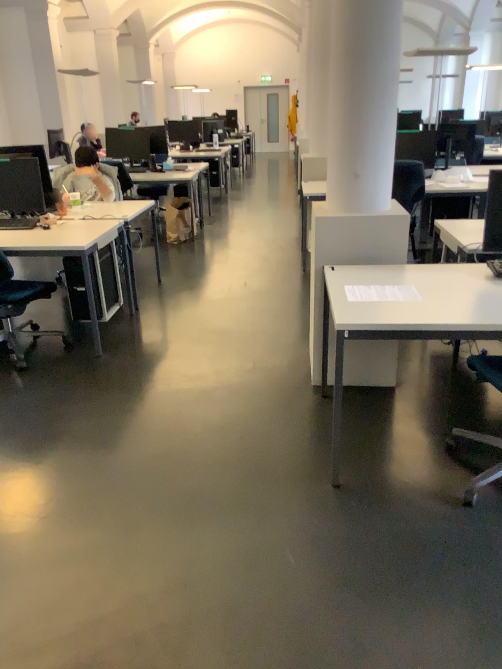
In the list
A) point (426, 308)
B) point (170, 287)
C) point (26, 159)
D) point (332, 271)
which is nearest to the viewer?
point (426, 308)

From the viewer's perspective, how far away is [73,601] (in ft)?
5.88

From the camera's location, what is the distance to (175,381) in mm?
3252

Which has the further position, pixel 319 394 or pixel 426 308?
pixel 319 394

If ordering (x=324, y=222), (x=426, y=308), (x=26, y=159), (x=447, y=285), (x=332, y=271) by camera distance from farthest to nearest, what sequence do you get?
(x=26, y=159) > (x=324, y=222) > (x=332, y=271) > (x=447, y=285) > (x=426, y=308)

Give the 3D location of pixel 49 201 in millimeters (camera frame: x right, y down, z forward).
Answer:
(-1523, -958, 4207)

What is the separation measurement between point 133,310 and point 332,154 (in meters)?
2.08

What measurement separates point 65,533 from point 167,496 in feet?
1.35

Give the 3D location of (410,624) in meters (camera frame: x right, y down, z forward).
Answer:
(0.49, 0.91, 1.68)

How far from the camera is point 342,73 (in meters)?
2.65

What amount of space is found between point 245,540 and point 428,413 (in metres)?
1.27

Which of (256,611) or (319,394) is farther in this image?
(319,394)

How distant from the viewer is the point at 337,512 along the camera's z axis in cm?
215

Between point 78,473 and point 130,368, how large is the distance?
3.49 ft

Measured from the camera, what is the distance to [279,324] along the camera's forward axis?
4062 millimetres

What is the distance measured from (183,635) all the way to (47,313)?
2822 mm

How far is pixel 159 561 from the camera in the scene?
1.94 m

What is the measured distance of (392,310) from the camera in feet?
7.07

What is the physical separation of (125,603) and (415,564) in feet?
3.21

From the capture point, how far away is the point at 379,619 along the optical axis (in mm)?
1702

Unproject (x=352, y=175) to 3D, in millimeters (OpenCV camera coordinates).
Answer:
(524, -773, 2811)

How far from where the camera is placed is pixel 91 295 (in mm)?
3654

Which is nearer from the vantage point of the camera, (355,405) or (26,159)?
(355,405)
